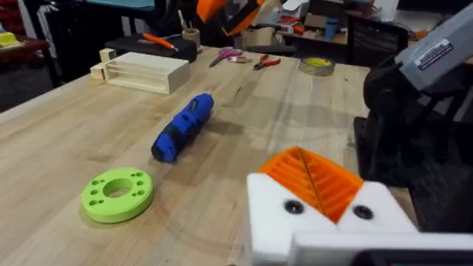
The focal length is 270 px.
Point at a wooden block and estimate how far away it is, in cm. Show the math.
Position in the image: (151, 73)
Edge pixels: (105, 67), (188, 78)
Size in the image = √((188 − 105)² + (78 − 67)²) = 84 px
True size ≈ 21.0 cm
Distance = focal length × true size ÷ size in the image = 270 × 21.0 ÷ 84 = 67.5 cm
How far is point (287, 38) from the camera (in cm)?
191.3
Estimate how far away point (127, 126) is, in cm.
52.4
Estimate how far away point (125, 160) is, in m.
0.44
